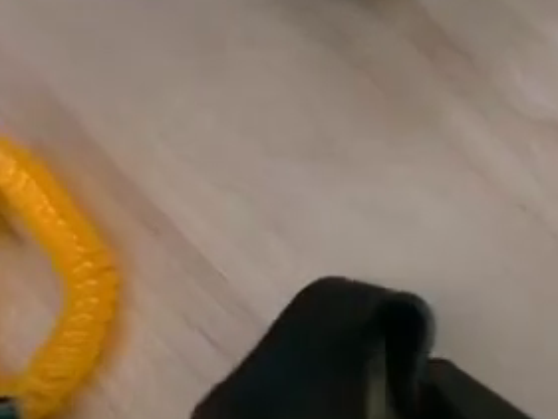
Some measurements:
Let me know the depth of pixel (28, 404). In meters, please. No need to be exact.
Somewhere near 0.12 meters.
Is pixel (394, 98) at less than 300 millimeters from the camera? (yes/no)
Yes.
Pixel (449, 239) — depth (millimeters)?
Looks like 114 millimeters.
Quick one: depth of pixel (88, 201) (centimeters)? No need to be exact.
The camera is 14 centimeters from pixel (88, 201).
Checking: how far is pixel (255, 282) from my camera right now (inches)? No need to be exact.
Estimated at 5 inches.
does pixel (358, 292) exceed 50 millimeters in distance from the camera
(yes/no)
Yes.
